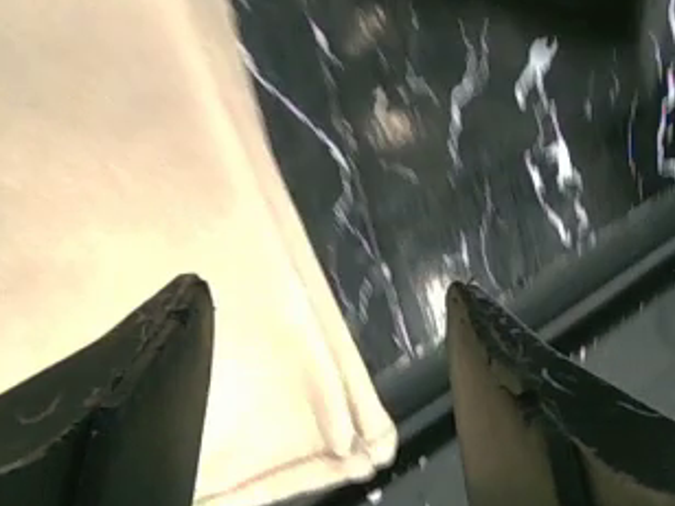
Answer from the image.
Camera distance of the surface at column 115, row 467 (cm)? roughly 8.7 cm
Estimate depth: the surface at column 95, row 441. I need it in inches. roughly 3.2 in
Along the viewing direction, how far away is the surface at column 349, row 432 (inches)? roughly 10.6 in
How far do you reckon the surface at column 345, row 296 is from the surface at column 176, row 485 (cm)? roughly 15.5 cm
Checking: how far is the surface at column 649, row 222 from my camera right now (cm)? roughly 34.0 cm
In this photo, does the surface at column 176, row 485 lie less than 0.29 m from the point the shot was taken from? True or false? true
